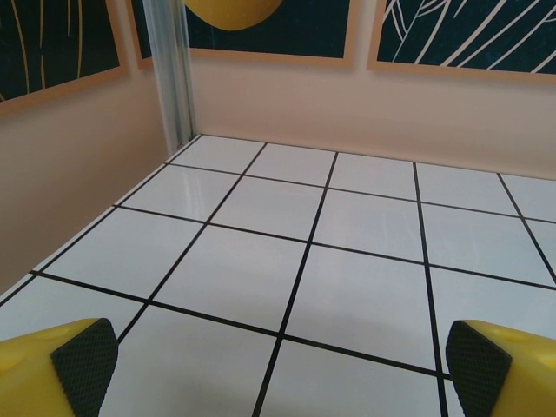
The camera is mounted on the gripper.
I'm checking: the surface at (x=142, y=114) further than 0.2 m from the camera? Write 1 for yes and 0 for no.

1

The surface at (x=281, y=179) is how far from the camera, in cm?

40.4 cm.

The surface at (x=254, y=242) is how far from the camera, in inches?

12.2 in.

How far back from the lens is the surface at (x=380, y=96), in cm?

44.1 cm.

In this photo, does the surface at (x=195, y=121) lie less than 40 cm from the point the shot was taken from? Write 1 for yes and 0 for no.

0

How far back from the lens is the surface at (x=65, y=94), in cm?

33.6 cm.

